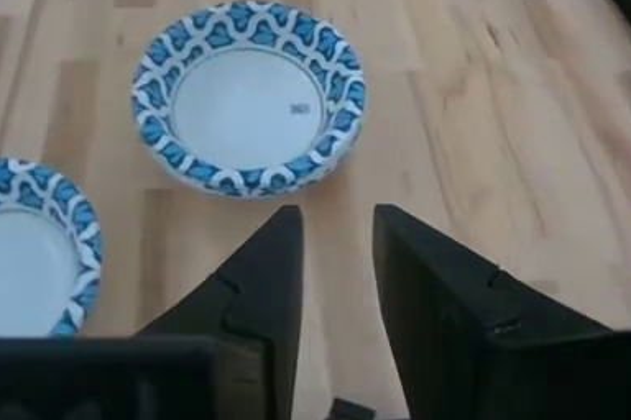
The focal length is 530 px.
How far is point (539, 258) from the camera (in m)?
0.400
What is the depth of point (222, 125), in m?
0.456
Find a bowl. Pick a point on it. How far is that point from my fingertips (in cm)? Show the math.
Where the fingertips would meet: pixel (337, 222), depth ≈ 10.9 cm
Bowl: pixel (248, 77), depth ≈ 48.3 cm
Ahead = object depth - fingertip depth = 48.3 - 10.9 = 37.4 cm
Right of the fingertips ≈ -4.4 cm
Down from the fingertips ≈ -6.8 cm
Total distance = √(ahead² + right² + down²) = √(37.4² + (-4.4)² + (-6.8)²) = 38.3 cm
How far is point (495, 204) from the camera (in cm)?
42.7
